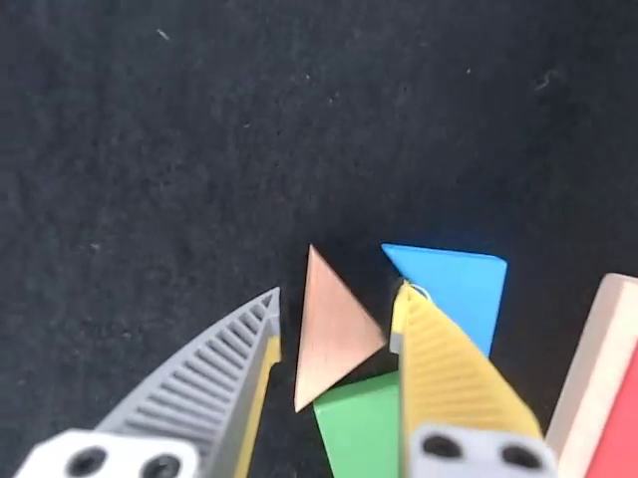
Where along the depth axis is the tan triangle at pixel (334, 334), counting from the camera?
About 11.9 centimeters
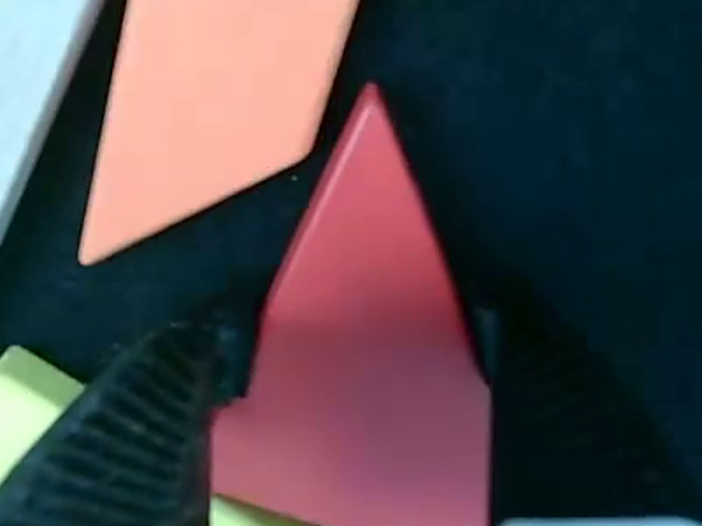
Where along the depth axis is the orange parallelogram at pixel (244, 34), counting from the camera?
About 9.2 centimeters
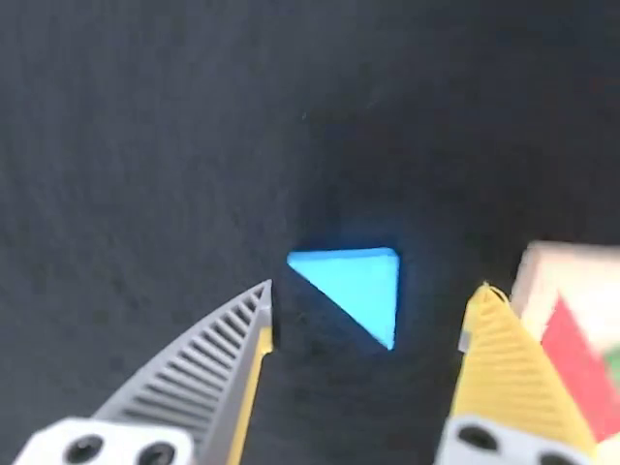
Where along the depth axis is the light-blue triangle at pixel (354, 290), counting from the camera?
About 13.3 centimeters
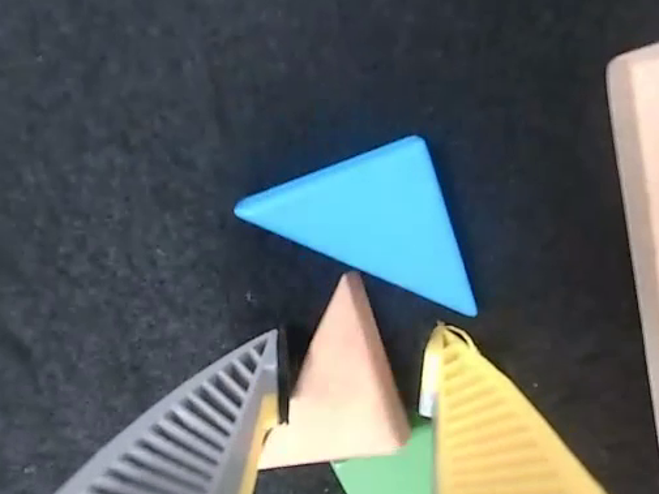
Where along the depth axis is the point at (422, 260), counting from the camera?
About 9.8 centimeters
